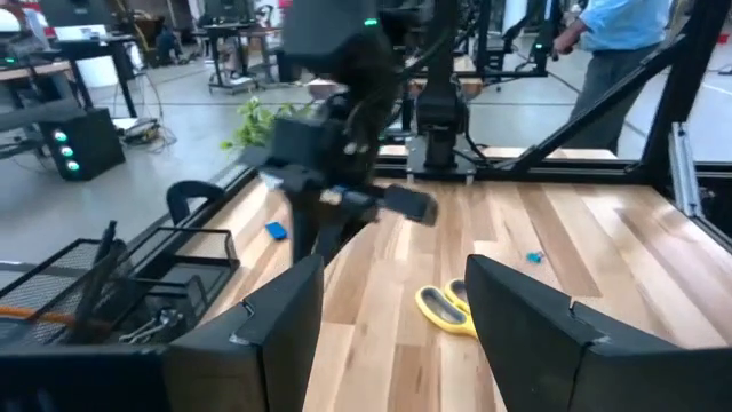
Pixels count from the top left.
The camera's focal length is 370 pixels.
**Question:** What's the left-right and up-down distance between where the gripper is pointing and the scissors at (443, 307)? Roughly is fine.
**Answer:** 69mm right, 178mm down

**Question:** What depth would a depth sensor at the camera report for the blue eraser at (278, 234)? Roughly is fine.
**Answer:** 534mm

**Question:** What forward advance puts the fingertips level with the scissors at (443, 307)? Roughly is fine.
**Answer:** 240mm

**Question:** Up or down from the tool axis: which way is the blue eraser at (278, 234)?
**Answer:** down

